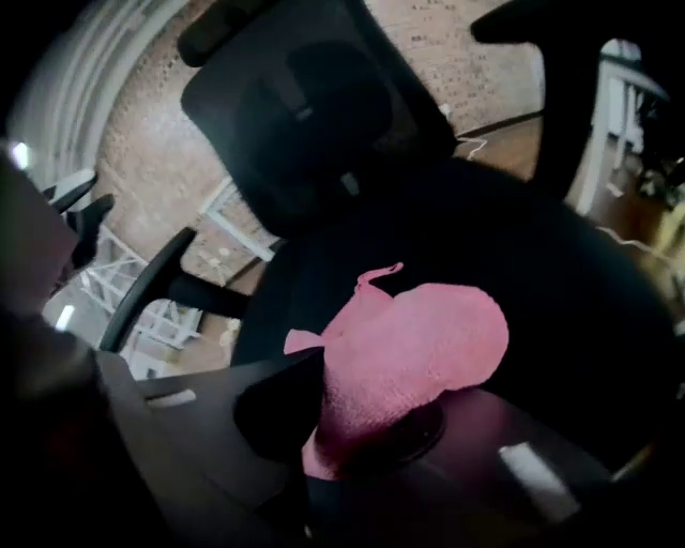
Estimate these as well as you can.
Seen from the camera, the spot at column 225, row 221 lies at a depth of 30.8 in.
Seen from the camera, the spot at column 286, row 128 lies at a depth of 9.1 in.
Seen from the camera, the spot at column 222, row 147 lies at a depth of 10.0 in.
